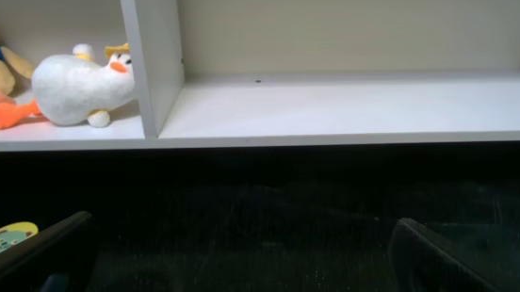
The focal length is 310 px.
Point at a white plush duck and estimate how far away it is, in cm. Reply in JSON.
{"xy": [81, 89], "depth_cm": 32.0}
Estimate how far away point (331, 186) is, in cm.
36.8
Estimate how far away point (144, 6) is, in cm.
28.9
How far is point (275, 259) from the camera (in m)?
0.28
